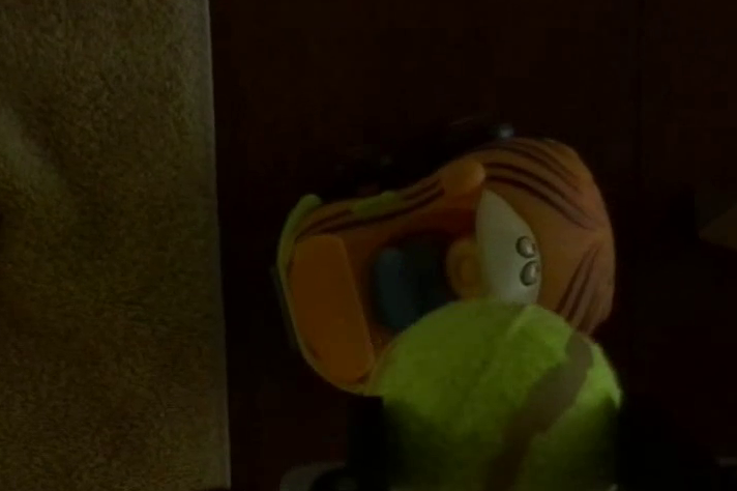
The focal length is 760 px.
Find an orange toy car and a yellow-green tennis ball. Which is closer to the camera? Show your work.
Orange toy car: at (494, 229), depth ≈ 24.0 cm
Yellow-green tennis ball: at (494, 382), depth ≈ 16.2 cm
Depths: 16.2 < 24.0
Answer: yellow-green tennis ball
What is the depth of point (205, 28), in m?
0.279
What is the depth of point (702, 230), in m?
0.288
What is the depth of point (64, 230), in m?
0.279
